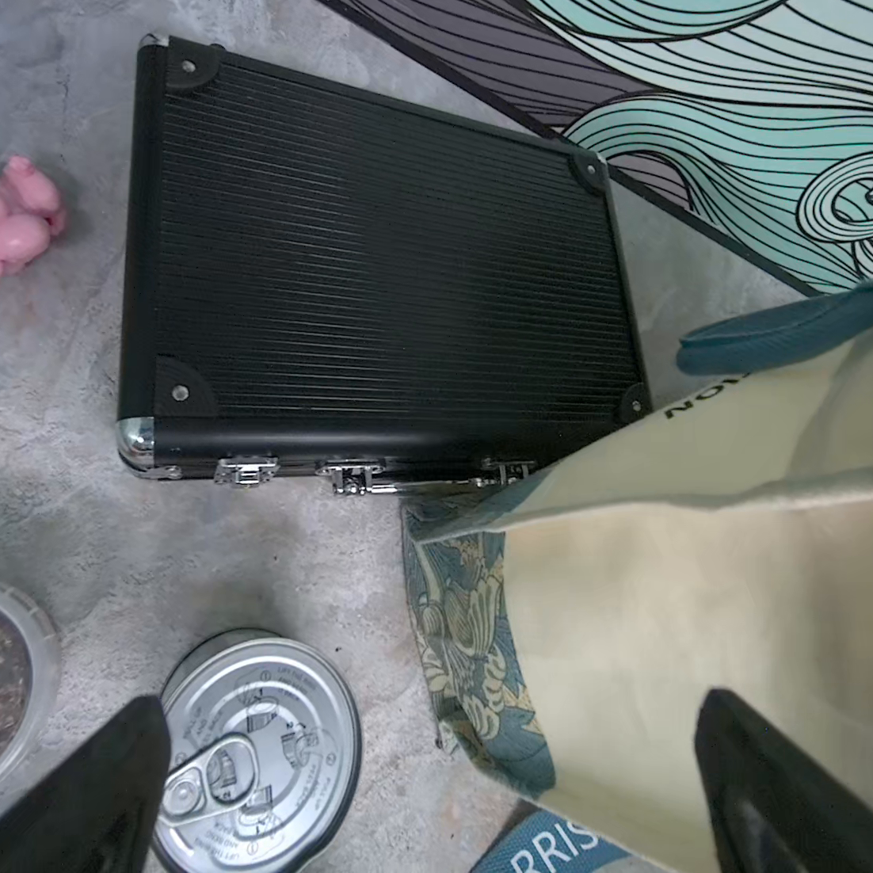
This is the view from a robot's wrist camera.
To approach the silver-lidded seed jar from its side facing toward the gripper, should you come in from the left or right, in the camera's view?
Right

If the frame stays fixed, which way must the picture move to put the silver-lidded seed jar in the centre, right or left?
Right

